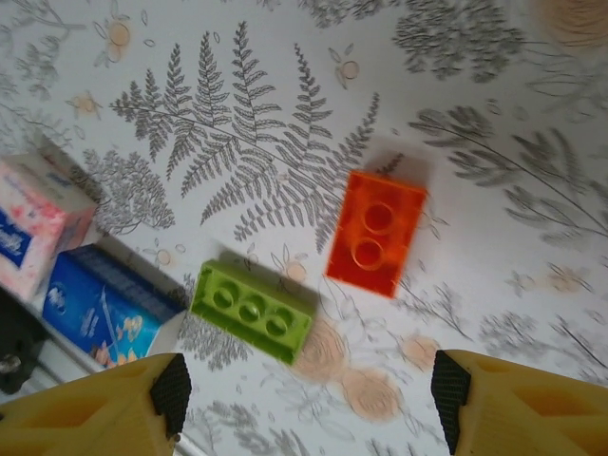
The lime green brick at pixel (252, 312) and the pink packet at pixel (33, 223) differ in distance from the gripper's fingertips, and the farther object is the pink packet.
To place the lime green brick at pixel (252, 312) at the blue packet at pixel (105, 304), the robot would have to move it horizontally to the left in the image.
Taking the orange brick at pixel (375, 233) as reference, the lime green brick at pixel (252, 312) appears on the left side in the photo.
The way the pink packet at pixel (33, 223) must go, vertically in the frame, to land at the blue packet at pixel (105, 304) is down.
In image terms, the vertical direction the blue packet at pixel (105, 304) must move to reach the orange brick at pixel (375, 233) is up.
